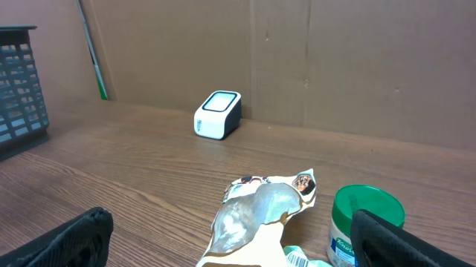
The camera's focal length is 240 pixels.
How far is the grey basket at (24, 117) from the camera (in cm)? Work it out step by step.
Physical span ≈ 26.2 cm
Edges: (24, 26), (24, 139)
Span in pixels = 139 - 26 = 113 px
Distance from the camera = focal length · physical span / span in pixels = 240 · 26.2 / 113 = 55.6 cm
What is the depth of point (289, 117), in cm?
64.9
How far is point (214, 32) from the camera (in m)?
0.66
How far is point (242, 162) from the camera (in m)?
0.49
